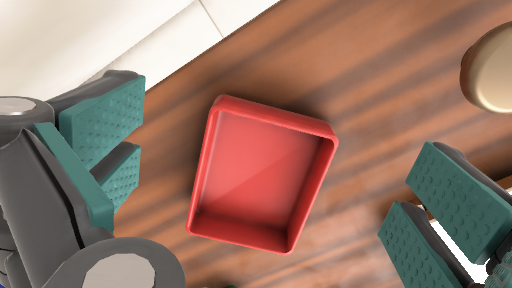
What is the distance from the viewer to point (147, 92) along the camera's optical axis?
195 millimetres

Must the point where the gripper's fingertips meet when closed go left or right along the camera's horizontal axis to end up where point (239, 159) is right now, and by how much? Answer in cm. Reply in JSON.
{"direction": "left", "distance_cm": 1.9}

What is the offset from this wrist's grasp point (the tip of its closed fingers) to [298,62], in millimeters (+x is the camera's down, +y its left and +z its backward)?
(-58, -18, -55)

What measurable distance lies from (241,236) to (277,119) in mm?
95

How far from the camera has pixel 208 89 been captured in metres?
0.19

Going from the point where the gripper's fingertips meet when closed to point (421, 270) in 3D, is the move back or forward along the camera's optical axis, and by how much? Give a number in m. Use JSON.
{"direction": "back", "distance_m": 0.020}

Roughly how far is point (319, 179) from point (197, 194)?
0.08 m

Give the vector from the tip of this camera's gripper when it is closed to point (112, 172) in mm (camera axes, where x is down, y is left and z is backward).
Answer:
(2, 58, 23)

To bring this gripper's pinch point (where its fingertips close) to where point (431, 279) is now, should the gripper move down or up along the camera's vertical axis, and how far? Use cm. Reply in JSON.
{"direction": "down", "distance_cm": 3.8}

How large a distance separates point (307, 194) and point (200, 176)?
0.07m

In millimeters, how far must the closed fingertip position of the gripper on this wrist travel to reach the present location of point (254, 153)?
79

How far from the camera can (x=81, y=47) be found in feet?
1.84

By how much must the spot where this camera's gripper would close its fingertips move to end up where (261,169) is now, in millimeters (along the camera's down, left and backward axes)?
(10, 4, -84)

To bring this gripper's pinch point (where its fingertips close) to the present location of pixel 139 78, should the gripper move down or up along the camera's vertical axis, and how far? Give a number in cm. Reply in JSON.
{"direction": "up", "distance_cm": 3.2}

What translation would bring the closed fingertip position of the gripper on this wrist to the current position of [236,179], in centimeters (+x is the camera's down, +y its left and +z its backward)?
(1.7, 2.2, -8.8)

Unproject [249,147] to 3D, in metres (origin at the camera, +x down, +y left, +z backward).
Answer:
(0.002, 0.004, -0.206)

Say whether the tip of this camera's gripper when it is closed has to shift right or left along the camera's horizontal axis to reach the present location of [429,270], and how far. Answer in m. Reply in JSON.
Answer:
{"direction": "right", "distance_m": 0.052}

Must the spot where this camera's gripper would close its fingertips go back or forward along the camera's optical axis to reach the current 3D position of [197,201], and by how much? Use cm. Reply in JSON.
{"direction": "forward", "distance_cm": 9.4}

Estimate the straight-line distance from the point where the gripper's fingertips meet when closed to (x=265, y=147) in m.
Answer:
0.08

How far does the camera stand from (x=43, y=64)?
504 millimetres
